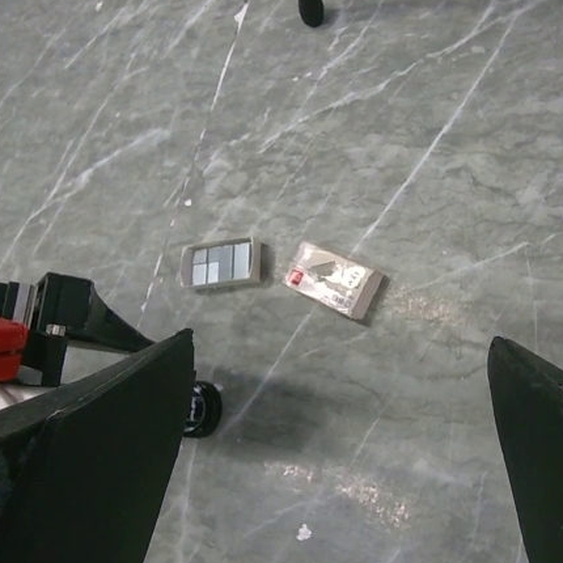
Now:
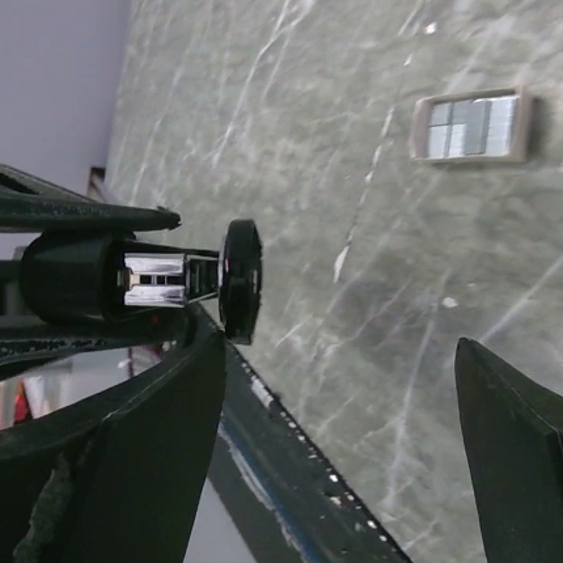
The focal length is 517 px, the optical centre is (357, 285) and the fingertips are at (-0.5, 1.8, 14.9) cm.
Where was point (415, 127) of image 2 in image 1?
[182, 266]
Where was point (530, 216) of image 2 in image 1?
[267, 317]
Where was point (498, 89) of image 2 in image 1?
[238, 238]
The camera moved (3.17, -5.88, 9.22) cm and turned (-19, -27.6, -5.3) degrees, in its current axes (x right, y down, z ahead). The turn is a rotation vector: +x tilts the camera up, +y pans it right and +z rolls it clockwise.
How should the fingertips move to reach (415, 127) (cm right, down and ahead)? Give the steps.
Match in image 1: (182, 266)
Lens distortion: small
With the camera's turn undone = (182, 266) rotated by (19, 27.6, 5.3) degrees = (448, 82)
Disparity in y = 82 - 127 = -45 px
Pixels from centre = 82 - 285 = -203 px
Depth = (focal length * move down - pixels from centre * move ahead) / disparity = (517 * (-5.88) - (-203) * 9.22) / (-45) = (-3039.96 - (-1871.66)) / (-45) = -1168.3 / (-45) = 26.0 cm
Right of the camera = (x - centre x) * depth / focal length = (415 - 357) * 26.0 / 517 = 2.9 cm
Down from the camera = (y - centre y) * depth / focal length = (127 - 285) * 26.0 / 517 = -7.9 cm
From the fingertips = (right, down, depth) - fingertips = (2.9, -7.9, 26.0) - (-0.5, 1.8, 14.9) = (3.4, -9.7, 11.1) cm
If I closed now, would that point be between the fingertips? no
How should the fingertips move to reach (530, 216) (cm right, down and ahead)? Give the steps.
Match in image 1: (267, 317)
Lens distortion: small
With the camera's turn undone = (267, 317) rotated by (19, 27.6, 5.3) degrees = (532, 140)
Disparity in y = 140 - 216 = -76 px
Pixels from centre = 140 - 285 = -145 px
Depth = (focal length * move down - pixels from centre * move ahead) / disparity = (517 * (-5.88) - (-145) * 9.22) / (-76) = (-3039.96 - (-1336.9)) / (-76) = -1703.06 / (-76) = 22.4 cm
Right of the camera = (x - centre x) * depth / focal length = (530 - 357) * 22.4 / 517 = 7.5 cm
Down from the camera = (y - centre y) * depth / focal length = (216 - 285) * 22.4 / 517 = -3.0 cm
From the fingertips = (right, down, depth) - fingertips = (7.5, -3.0, 22.4) - (-0.5, 1.8, 14.9) = (8.0, -4.8, 7.5) cm
If I closed now, would that point be between the fingertips? no
